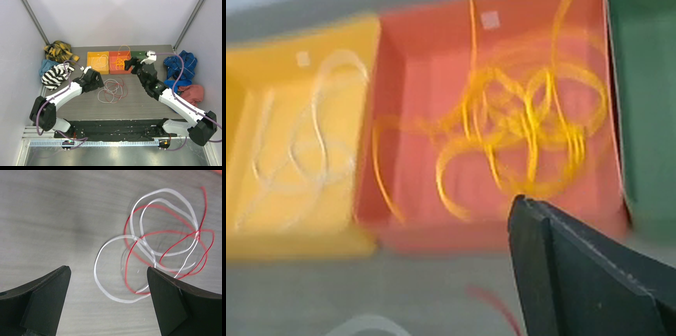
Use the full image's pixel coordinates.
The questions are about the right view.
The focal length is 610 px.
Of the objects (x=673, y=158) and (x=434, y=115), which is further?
(x=434, y=115)

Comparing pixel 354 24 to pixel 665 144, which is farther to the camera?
pixel 354 24

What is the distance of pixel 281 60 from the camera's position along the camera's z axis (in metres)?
0.573

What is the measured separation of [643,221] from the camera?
38.9cm

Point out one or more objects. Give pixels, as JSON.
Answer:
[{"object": "white cable", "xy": [312, 137]}, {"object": "orange tray", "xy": [407, 213]}, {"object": "yellow-orange cable", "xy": [515, 122]}]

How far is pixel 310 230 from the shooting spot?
44.6cm

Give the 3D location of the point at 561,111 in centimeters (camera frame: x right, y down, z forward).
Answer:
(8.4, -4.5, 48.9)

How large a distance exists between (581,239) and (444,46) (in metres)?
0.445

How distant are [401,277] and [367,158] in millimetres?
95

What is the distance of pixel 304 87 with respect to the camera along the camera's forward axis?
599 mm

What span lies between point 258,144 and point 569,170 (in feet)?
0.996

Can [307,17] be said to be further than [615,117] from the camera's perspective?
Yes

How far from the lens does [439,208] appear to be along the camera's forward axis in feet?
1.588

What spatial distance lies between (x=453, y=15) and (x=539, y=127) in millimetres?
121

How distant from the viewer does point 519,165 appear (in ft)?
1.568

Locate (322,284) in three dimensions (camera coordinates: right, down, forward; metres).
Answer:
(-0.104, 0.094, 0.488)

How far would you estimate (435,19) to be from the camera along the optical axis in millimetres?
517

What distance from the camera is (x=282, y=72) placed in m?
0.591
